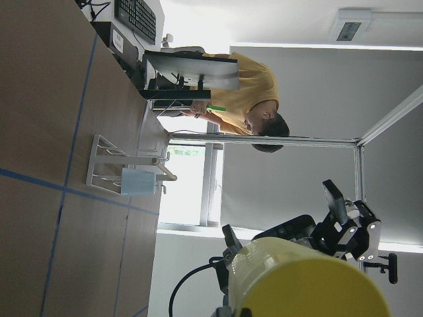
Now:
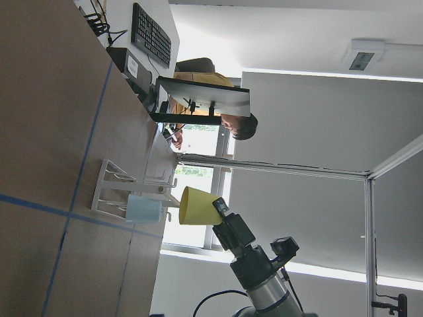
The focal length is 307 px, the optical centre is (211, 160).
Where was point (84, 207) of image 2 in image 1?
[79, 182]
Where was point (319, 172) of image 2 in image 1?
[309, 142]
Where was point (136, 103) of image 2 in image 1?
[124, 79]
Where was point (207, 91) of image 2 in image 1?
[195, 64]
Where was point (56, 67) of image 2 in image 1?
[40, 39]
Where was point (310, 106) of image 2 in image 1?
[299, 79]
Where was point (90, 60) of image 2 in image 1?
[75, 33]
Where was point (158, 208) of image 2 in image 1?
[152, 180]
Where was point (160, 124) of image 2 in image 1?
[149, 101]
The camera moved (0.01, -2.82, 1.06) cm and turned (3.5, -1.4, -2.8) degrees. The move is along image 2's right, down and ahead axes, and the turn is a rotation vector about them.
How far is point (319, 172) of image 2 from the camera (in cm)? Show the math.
Match in image 1: (309, 142)
Lens distortion: small
With the camera's turn undone = (309, 142) rotated by (-3.5, 1.4, 2.8) degrees = (318, 166)
Disparity in y = 166 - 172 = -6 px, too small to triangulate
Depth by eye ≈ 144.1 cm
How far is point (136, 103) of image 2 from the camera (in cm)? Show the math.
Match in image 1: (124, 79)
Lens distortion: small
With the camera's turn undone = (124, 79) rotated by (-3.5, 1.4, 2.8) degrees = (137, 95)
Disparity in y = 95 - 103 = -8 px, too small to triangulate
Depth by eye ≈ 96.8 cm
